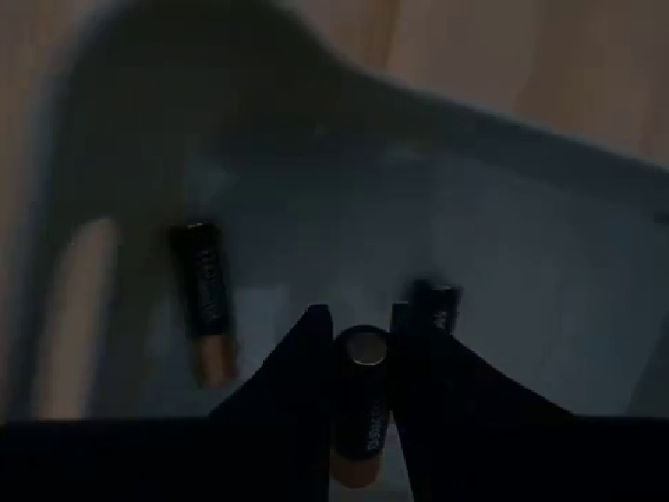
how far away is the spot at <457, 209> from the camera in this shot 156 millimetres.
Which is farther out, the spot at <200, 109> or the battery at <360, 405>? The spot at <200, 109>.
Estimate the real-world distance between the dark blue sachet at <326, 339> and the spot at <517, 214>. I don't see the dark blue sachet anywhere in the frame.
